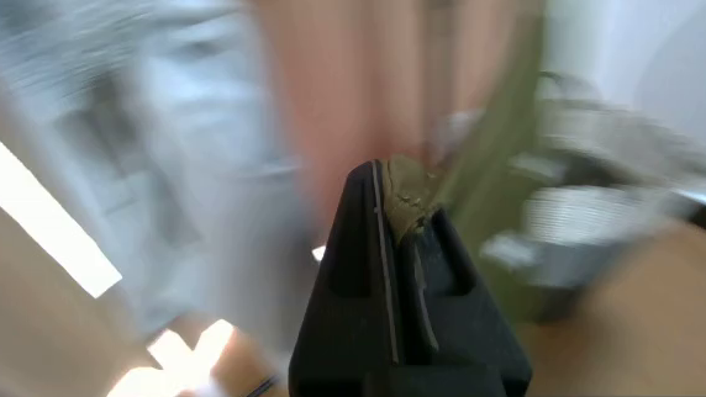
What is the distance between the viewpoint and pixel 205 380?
3.394 feet

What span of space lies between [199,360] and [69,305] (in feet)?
1.288

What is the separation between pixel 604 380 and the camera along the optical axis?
91.3 cm

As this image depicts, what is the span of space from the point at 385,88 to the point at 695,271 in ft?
3.219

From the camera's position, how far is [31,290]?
0.713m

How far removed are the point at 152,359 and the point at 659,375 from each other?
1.196 metres

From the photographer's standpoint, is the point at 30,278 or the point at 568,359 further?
the point at 568,359

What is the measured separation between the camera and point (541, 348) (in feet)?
3.210

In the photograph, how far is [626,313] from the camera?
1.017m

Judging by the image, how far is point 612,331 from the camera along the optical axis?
0.988 m

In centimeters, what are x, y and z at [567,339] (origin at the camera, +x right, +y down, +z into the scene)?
(53.1, 35.1, 98.9)

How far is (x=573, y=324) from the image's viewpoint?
3.313 ft

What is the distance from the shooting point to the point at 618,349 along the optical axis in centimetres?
95.6

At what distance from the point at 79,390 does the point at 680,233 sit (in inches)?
64.27

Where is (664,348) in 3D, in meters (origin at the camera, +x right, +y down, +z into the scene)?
(0.745, 0.359, 0.949)

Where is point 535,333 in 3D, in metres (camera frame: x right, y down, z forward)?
(0.459, 0.341, 1.007)

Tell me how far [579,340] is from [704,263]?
18.27 inches

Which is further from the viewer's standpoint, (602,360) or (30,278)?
(602,360)

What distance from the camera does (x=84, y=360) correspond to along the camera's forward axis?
85.0cm

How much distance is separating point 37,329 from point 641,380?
127.1cm
